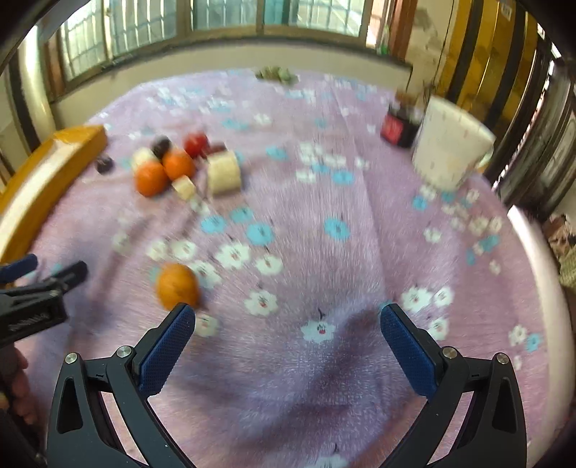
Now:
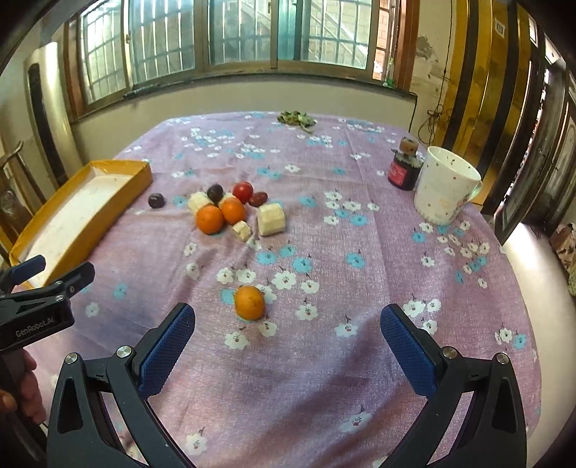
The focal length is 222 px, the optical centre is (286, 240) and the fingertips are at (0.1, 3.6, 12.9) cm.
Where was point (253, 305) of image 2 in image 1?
[176, 294]
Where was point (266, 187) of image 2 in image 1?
[228, 139]
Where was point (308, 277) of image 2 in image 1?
[267, 251]
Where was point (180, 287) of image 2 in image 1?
[107, 266]
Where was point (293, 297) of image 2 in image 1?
[244, 280]
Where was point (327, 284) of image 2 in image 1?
[293, 262]
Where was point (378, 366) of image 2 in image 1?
[363, 386]
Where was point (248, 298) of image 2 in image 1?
[170, 284]
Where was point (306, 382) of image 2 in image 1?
[255, 410]
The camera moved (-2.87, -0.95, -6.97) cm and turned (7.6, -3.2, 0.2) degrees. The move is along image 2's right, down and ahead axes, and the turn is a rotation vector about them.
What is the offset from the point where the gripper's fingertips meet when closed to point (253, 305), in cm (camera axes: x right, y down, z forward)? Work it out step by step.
Match in image 1: (176, 294)
Lens distortion: too large to triangulate
Depth ≈ 18.2 cm
Right of the camera ≈ -2.8 cm
Down from the camera ≈ 5.5 cm
Offset = (right, down, depth) − fingertips = (-2.8, 5.5, 18.2) − (0.1, 3.6, 12.9) = (-2.9, 1.9, 5.3) cm
If I closed now, would that point be between the fingertips? no
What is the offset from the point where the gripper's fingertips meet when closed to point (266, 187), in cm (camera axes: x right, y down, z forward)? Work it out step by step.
Match in image 1: (228, 139)
Lens distortion: too large to triangulate
Depth ≈ 34.3 cm
Right of the camera ≈ -3.1 cm
Down from the camera ≈ -8.4 cm
Offset = (right, down, depth) − fingertips = (-3.1, -8.4, 34.3) − (0.1, 3.6, 12.9) = (-3.2, -12.0, 21.4) cm
If I closed now, would that point be between the fingertips? no
